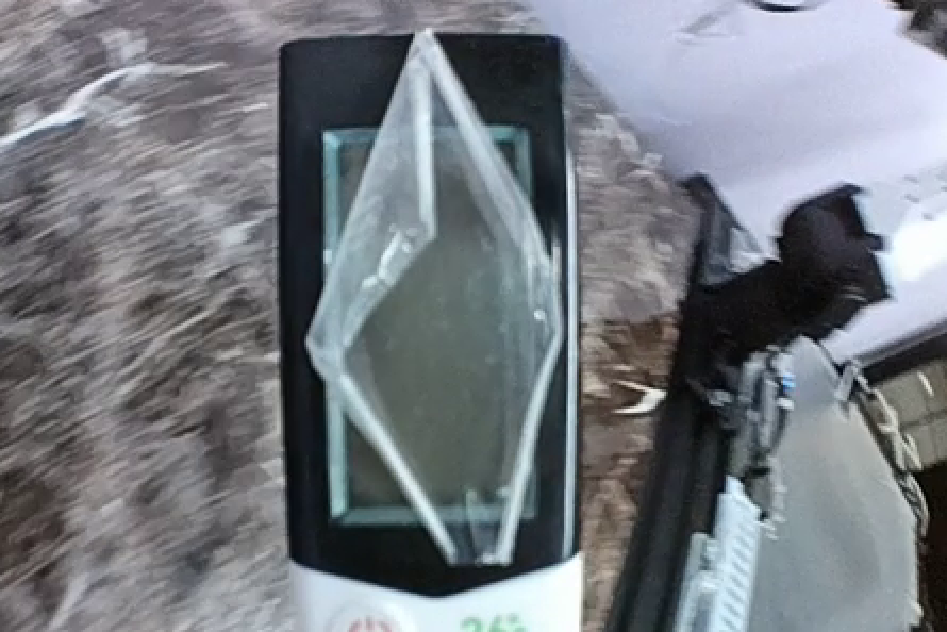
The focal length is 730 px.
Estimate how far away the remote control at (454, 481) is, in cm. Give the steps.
True size ≈ 2.7 cm
Edge pixels: (289, 484), (578, 479)
Size in the image = √((578 - 289)² + (484 - 479)²) = 289 px
Distance from the camera = focal length · true size / size in the image = 730 · 2.7 / 289 = 6.8 cm
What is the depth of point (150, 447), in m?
0.227
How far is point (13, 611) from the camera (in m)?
0.181
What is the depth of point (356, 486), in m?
0.066
